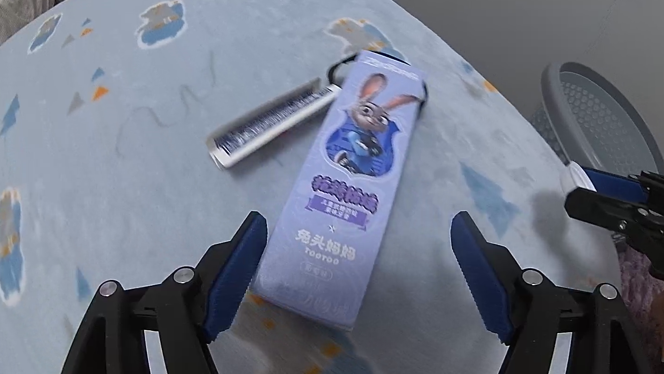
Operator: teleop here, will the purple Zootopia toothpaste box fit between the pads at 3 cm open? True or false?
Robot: False.
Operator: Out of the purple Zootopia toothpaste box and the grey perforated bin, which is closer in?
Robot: I'd say the purple Zootopia toothpaste box.
